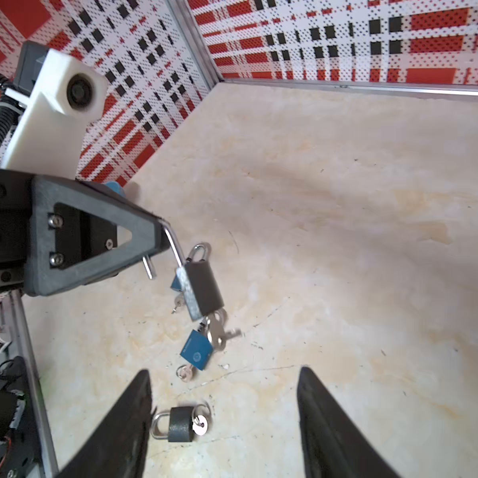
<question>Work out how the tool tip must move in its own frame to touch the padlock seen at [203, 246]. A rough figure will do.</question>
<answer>2 cm left, 13 cm down, 32 cm forward</answer>
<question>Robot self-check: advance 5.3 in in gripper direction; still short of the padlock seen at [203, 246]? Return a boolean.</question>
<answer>true</answer>
